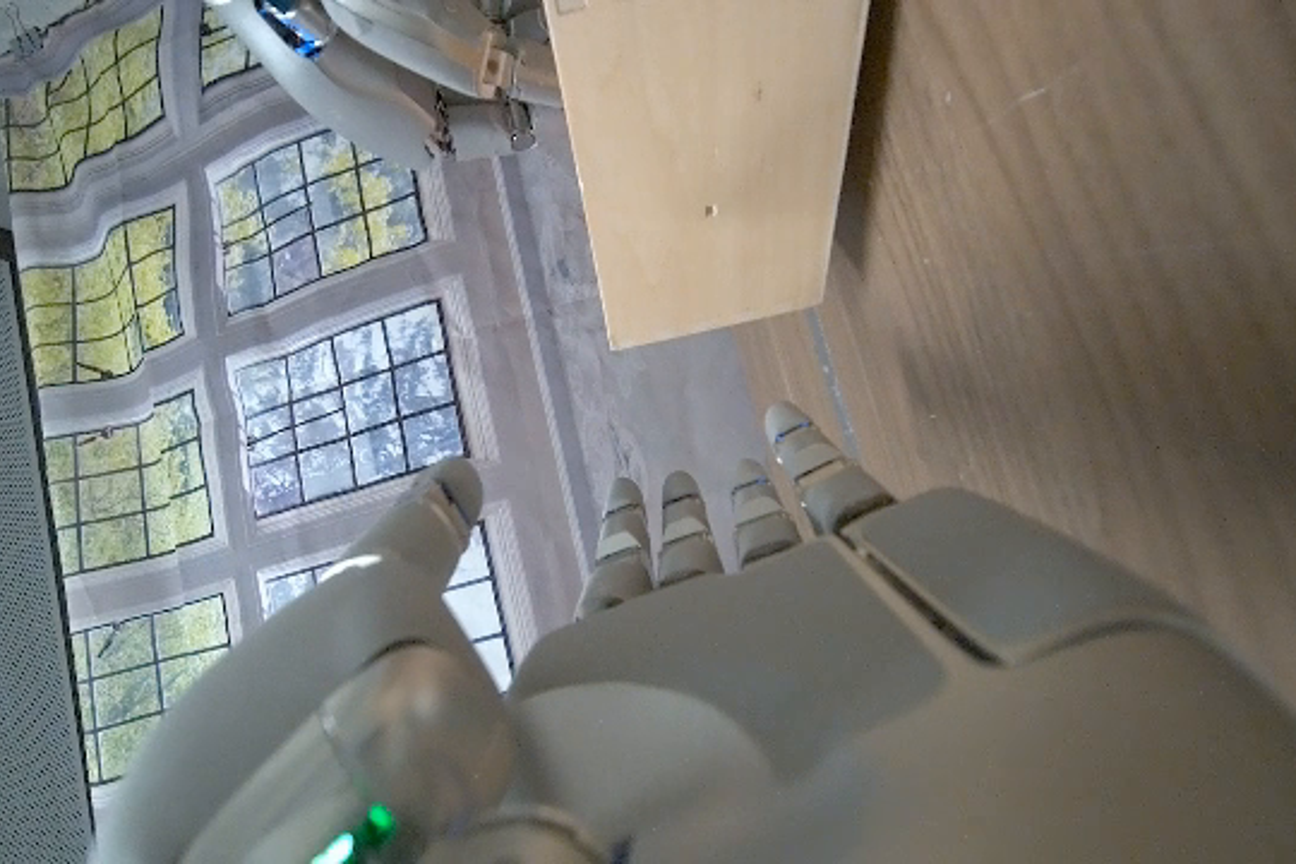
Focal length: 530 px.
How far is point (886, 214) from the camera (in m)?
0.19
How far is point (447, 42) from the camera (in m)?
0.20
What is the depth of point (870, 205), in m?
0.20
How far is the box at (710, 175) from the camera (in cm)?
17.9
